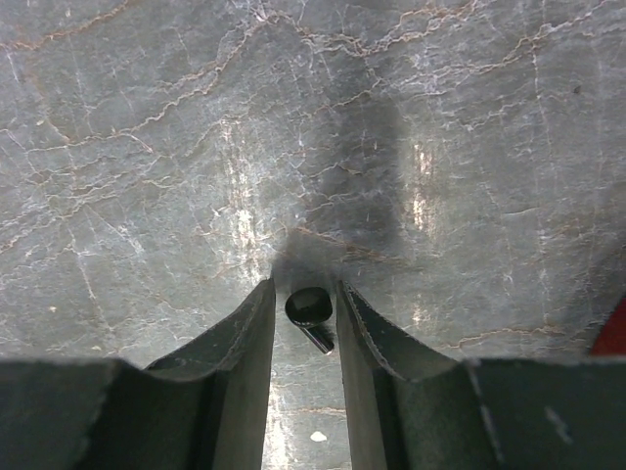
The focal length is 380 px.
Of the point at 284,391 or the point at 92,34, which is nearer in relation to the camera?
the point at 92,34

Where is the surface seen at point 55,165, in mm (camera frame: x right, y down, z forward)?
(-101, -27, 149)

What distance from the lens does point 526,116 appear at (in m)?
0.123

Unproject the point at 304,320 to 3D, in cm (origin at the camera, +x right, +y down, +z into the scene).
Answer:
(-0.3, 3.3, 15.1)

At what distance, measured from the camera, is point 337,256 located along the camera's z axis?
14.8 cm

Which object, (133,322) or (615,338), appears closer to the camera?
(615,338)

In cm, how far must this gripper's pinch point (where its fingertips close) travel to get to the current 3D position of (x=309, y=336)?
2.3

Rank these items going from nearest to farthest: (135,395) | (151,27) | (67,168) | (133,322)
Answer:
(135,395) < (151,27) < (67,168) < (133,322)

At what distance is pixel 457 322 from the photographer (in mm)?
151

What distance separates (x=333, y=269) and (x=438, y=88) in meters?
0.074

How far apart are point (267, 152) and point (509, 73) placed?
8.3 centimetres

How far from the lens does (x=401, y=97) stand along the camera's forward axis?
12.6 cm

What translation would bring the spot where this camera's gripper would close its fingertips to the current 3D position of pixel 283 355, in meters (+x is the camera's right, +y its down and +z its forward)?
(-0.010, 0.032, 0.017)

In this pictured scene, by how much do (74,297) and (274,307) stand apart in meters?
0.097

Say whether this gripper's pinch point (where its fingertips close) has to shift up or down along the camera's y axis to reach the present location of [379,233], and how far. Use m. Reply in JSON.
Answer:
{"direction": "up", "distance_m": 0.022}

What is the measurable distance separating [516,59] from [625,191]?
0.192 feet

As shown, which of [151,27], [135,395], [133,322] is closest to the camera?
[135,395]

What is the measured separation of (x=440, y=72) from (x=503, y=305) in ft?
0.291

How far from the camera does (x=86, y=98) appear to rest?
0.139 m

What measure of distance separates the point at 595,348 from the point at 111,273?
197 millimetres

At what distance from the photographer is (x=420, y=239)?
14.2 centimetres

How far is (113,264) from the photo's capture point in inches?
6.34

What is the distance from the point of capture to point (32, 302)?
173 mm

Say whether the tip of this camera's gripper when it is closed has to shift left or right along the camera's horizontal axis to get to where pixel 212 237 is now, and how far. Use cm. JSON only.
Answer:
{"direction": "left", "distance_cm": 3.7}

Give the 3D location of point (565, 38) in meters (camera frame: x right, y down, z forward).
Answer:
(0.077, -0.060, 0.115)

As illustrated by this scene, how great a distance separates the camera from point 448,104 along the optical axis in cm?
12.5

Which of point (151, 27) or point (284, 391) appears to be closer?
point (151, 27)
